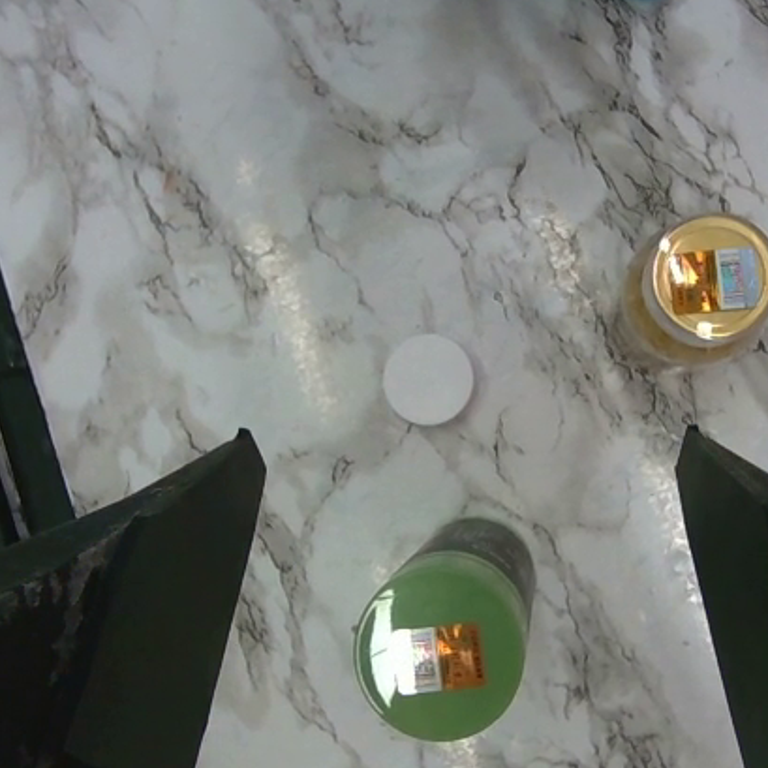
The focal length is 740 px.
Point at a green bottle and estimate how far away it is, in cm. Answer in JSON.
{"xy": [444, 629], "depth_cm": 20.9}
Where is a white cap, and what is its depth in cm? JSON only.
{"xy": [427, 372], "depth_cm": 31.0}
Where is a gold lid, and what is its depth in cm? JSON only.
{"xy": [714, 269], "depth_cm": 21.9}
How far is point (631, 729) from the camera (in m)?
0.305
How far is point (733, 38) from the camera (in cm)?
32.0
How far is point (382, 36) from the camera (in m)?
0.333
